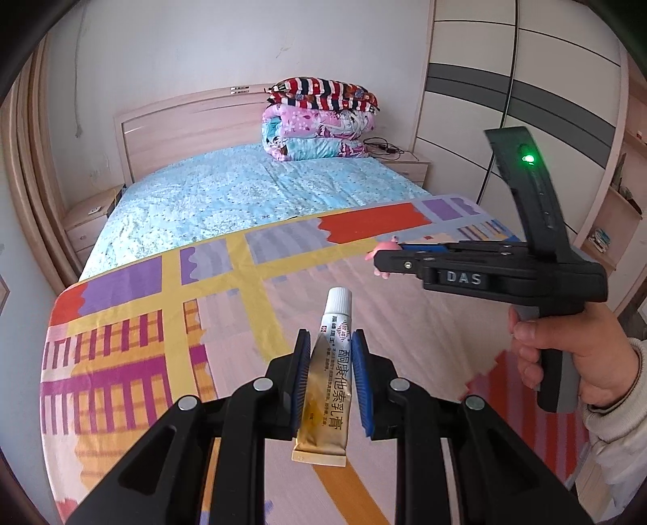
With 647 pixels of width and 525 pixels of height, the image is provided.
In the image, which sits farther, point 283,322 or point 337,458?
point 283,322

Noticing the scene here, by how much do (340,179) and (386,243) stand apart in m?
1.010

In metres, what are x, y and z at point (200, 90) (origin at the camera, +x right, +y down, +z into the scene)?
(-0.830, -1.190, 1.084)

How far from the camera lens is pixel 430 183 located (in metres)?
2.013

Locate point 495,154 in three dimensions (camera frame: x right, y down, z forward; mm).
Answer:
(91, -67, 101)

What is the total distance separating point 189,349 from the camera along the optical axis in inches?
7.42

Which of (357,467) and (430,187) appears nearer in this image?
(357,467)

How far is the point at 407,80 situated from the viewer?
1.548 metres

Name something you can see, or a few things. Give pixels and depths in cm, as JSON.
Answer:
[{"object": "ointment tube", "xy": [326, 387], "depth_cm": 10.2}]

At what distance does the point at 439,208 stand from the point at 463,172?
66.52 inches

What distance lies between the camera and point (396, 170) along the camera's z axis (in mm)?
1690

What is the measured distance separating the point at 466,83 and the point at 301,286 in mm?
2115

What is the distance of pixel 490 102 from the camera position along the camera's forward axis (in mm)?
1174

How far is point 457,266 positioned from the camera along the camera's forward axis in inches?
4.75

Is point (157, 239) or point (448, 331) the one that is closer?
point (448, 331)

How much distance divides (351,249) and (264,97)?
5.259 ft

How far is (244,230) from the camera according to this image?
30.9cm

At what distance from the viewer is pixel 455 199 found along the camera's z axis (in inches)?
17.74
